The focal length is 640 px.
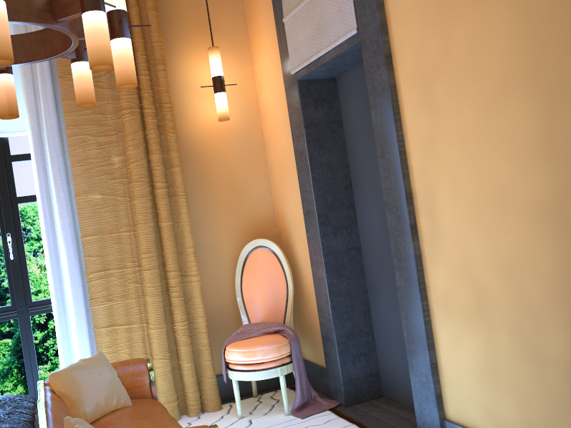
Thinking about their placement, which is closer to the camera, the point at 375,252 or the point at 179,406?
the point at 375,252

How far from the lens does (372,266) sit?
4163 mm

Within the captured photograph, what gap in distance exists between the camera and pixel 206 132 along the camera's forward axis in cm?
473

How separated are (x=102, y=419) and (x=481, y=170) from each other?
87.2 inches

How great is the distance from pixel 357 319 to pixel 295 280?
68 cm

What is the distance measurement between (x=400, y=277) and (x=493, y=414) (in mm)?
800

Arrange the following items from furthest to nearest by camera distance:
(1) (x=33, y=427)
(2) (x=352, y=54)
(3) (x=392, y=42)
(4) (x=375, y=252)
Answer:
(4) (x=375, y=252), (2) (x=352, y=54), (3) (x=392, y=42), (1) (x=33, y=427)

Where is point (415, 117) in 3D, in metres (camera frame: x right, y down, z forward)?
(0.62, -0.46, 3.05)

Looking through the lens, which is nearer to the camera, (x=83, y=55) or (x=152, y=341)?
(x=83, y=55)

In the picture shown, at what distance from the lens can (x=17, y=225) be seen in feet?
14.6

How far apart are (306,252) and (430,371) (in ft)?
4.93

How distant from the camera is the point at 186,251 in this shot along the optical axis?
445cm

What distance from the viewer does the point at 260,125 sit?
4.89 meters

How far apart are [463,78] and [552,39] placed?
0.49 m

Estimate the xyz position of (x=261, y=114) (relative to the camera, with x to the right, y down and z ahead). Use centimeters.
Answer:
(-18, -77, 490)

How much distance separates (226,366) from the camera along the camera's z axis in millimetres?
4429

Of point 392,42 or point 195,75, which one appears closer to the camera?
point 392,42

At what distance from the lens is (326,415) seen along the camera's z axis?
4026 millimetres

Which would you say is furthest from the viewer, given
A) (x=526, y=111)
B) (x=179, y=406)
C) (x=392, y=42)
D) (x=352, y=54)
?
(x=179, y=406)

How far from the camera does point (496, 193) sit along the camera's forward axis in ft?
8.59

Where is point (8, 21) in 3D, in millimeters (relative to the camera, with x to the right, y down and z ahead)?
(-978, -680, 2216)

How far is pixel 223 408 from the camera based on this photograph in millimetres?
4481

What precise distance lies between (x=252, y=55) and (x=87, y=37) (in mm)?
2741
